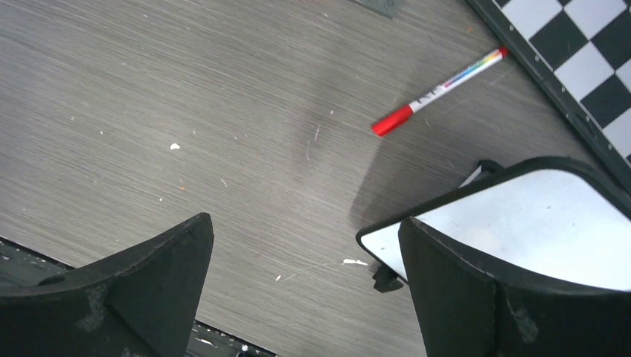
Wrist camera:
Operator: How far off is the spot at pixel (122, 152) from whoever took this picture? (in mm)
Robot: 350
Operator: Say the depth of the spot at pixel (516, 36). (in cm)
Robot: 27.6
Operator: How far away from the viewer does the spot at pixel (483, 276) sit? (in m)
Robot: 0.079
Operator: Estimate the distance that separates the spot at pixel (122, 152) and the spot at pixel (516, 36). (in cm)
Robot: 40.3
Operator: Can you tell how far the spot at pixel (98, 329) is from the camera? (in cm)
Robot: 6.9
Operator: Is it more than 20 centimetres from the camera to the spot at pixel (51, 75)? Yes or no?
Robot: Yes
